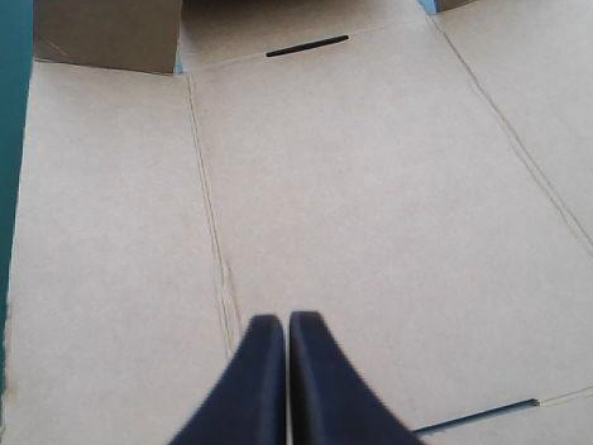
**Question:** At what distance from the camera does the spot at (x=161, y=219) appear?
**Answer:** Roughly 35.5 centimeters from the viewpoint.

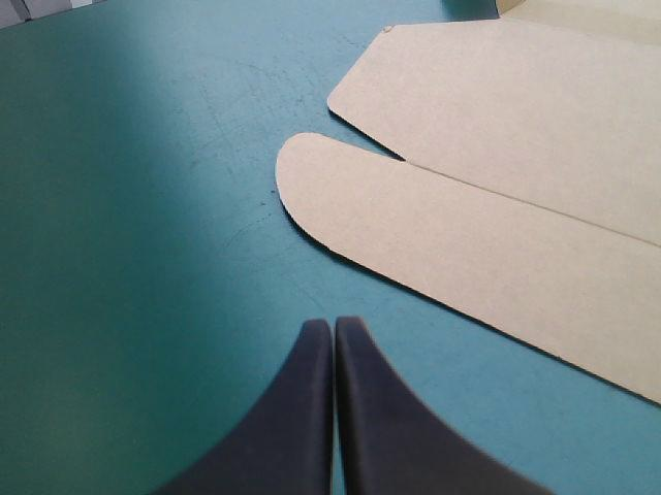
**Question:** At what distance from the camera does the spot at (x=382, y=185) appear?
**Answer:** Roughly 37.4 centimeters from the viewpoint.

